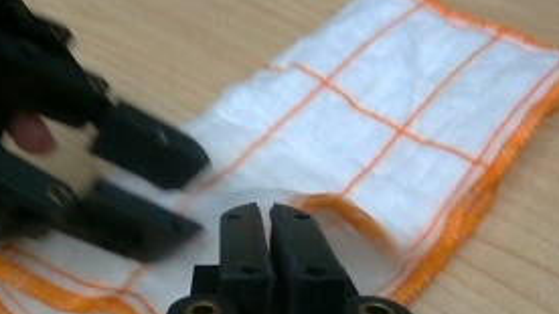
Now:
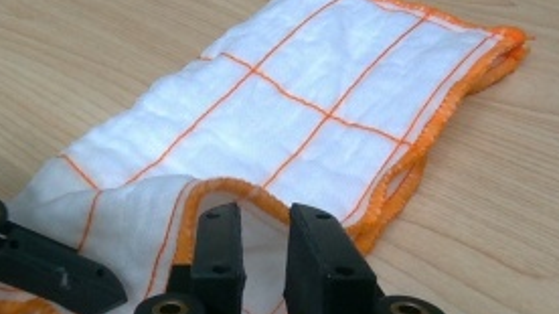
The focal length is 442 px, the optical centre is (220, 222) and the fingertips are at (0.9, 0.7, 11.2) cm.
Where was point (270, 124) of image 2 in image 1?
[343, 137]
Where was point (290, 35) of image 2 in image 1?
[361, 49]
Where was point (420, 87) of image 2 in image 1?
[497, 108]
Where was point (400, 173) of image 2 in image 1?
[474, 193]
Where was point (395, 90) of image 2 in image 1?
[470, 109]
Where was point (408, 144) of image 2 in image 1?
[484, 165]
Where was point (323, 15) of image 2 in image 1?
[394, 30]
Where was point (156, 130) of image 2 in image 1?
[230, 138]
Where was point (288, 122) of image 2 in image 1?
[361, 136]
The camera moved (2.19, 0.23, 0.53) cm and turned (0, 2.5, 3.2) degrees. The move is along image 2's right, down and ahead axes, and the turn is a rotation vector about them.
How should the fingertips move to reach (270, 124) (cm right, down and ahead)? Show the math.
In image 1: (343, 137)
Lens distortion: small
With the camera's turn undone = (343, 137) rotated by (0, -2.5, -3.2) degrees = (318, 132)
Parallax in x = 318 − 270 = 48 px
Pixels from centre = 318 − 220 = 98 px
Depth = (focal length × move right − pixels from centre × move ahead) ÷ parallax = (442 × 2.19 − 98 × 0.53) ÷ 48 = (967.98 − 51.94) ÷ 48 = 916.04 ÷ 48 = 19.1 cm
Right of the camera = (x − centre x) × depth ÷ focal length = (270 − 220) × 19.1 ÷ 442 = 2.2 cm
Down from the camera = (y − centre y) × depth ÷ focal length = (124 − 222) × 19.1 ÷ 442 = -4.2 cm
From the fingertips = (right, down, depth) − fingertips = (2.2, -4.2, 19.1) − (0.9, 0.7, 11.2) = (1.3, -4.9, 7.9) cm
Would the fingertips close on that exact spot? no
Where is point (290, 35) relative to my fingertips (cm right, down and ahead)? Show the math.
In image 1: (361, 49)
Lens distortion: small
With the camera's turn undone = (361, 49) rotated by (0, -2.5, -3.2) degrees = (330, 44)
Parallax in x = 330 − 290 = 40 px
Pixels from centre = 330 − 220 = 110 px
Depth = (focal length × move right − pixels from centre × move ahead) ÷ parallax = (442 × 2.19 − 110 × 0.53) ÷ 40 = (967.98 − 58.3) ÷ 40 = 909.68 ÷ 40 = 22.7 cm
Right of the camera = (x − centre x) × depth ÷ focal length = (290 − 220) × 22.7 ÷ 442 = 3.6 cm
Down from the camera = (y − centre y) × depth ÷ focal length = (35 − 222) × 22.7 ÷ 442 = -9.6 cm
From the fingertips = (right, down, depth) − fingertips = (3.6, -9.6, 22.7) − (0.9, 0.7, 11.2) = (2.7, -10.3, 11.5) cm
Would the fingertips close on that exact spot? no
